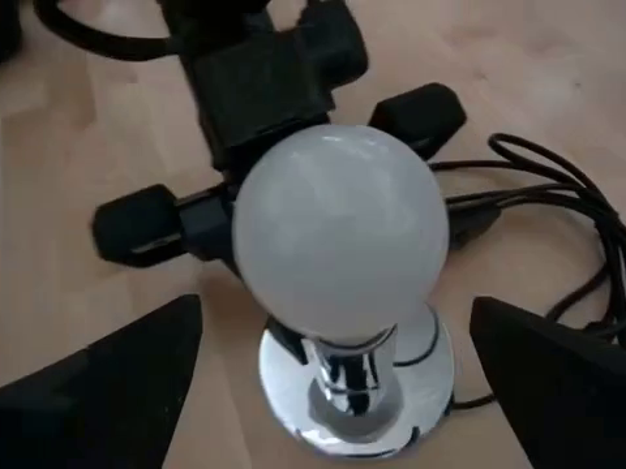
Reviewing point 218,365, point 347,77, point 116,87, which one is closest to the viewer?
point 347,77

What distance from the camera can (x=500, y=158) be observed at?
0.958ft

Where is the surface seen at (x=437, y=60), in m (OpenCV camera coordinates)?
(0.102, -0.144, 0.352)

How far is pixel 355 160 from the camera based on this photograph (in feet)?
0.316

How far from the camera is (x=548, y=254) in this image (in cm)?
25.1

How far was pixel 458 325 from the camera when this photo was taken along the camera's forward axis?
233mm

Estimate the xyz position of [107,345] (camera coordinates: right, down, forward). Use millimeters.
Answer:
(-36, 20, 73)

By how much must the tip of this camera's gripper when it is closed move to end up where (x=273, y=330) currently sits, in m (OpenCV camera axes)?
(-0.028, 0.032, 0.117)

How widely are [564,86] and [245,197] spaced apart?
1.045 feet

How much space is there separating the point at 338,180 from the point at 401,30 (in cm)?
33.8

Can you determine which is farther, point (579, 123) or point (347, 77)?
point (579, 123)

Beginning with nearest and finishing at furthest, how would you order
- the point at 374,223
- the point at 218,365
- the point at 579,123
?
the point at 374,223
the point at 218,365
the point at 579,123

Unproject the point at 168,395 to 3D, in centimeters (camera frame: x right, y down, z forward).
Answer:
(-2.9, 3.3, 8.5)

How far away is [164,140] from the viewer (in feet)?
1.086

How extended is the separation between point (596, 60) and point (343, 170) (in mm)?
343

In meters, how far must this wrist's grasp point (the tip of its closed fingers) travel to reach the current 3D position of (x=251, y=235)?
0.030

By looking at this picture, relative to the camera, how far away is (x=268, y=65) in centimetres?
15.6

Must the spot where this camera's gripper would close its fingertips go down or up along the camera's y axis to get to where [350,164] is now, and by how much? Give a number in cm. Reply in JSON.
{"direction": "up", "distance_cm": 3.5}

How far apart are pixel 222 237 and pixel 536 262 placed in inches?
7.10

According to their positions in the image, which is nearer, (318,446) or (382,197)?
(382,197)

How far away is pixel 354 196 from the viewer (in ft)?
0.309

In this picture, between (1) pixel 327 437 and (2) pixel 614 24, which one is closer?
(1) pixel 327 437

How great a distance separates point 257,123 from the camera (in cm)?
15.6

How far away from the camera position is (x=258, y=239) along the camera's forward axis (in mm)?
97

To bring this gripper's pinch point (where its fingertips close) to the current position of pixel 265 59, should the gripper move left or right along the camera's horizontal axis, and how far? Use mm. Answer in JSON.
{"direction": "left", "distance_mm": 24}

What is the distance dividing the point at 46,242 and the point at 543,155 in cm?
34.2
